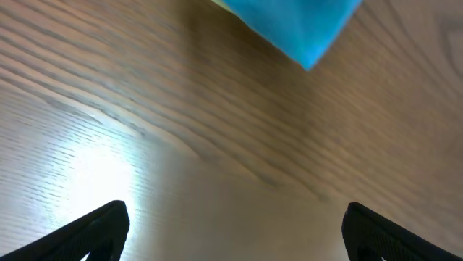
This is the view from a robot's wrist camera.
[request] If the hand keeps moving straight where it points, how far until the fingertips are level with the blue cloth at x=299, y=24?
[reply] 142 millimeters from the fingertips.
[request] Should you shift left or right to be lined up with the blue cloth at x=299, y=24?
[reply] Right, I think.
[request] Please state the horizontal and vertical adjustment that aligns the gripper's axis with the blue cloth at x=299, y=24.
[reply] You'd move 55 millimeters to the right and 66 millimeters up.
